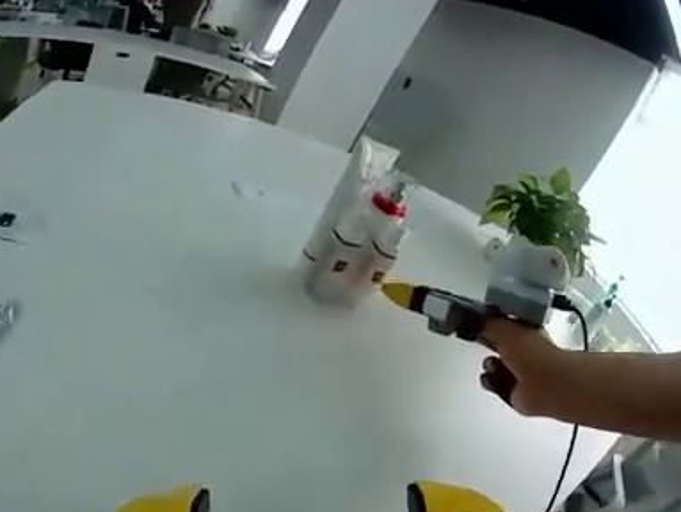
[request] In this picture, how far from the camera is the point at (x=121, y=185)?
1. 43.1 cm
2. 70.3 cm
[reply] 1
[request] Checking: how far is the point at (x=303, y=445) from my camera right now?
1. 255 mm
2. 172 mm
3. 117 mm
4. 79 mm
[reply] 1
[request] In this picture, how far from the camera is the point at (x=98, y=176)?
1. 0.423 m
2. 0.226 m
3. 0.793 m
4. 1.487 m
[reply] 1
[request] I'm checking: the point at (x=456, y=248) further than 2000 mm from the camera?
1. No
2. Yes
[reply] 1
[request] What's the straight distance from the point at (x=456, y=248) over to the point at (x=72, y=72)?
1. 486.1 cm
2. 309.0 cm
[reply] 2
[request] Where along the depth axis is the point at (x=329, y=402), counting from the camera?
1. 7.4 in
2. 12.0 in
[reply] 2
